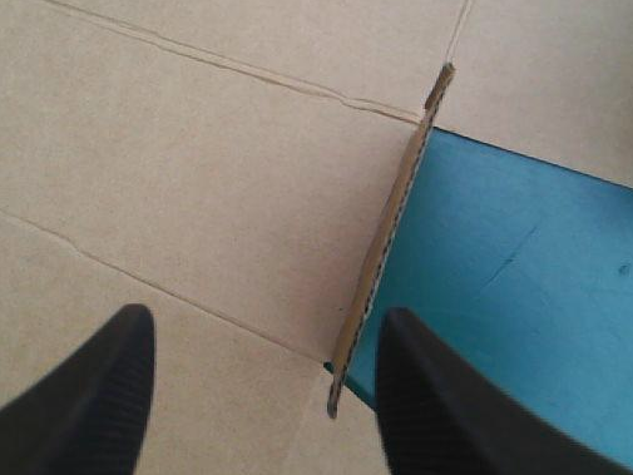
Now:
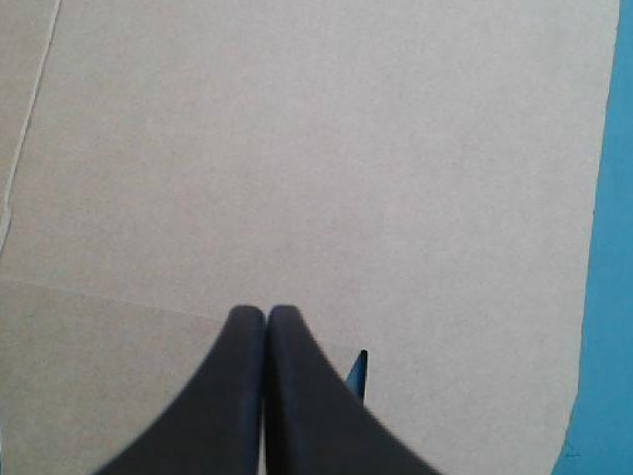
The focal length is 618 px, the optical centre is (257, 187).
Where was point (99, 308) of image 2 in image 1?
out of view
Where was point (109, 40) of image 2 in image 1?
[176, 314]
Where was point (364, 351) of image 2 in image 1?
out of view
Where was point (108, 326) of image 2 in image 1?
out of view
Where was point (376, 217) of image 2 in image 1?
out of view
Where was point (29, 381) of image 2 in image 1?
out of view
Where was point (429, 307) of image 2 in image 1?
out of view
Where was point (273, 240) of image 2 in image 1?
out of view
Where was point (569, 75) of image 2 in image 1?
out of view
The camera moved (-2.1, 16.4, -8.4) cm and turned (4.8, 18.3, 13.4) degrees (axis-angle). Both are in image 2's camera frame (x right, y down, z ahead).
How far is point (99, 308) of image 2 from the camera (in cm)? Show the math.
Match in image 1: out of view, so can't triangulate
Estimated depth ≈ 29.5 cm
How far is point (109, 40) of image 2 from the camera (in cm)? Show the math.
Match in image 1: (176, 314)
Lens distortion: small
Without the rotation = (176, 314) rotated by (-4.8, -18.3, -13.4) degrees = (0, 426)
Shift in y = 426 - 40 = 386 px
Pixels from centre = 426 - 187 = 239 px
Depth = (focal length * move down - pixels from centre * move ahead) / shift = (618 * 16.4 - 239 * (-8.4)) / 386 = (10135.2 - (-2007.6)) / 386 = 12142.8 / 386 = 31.5 cm
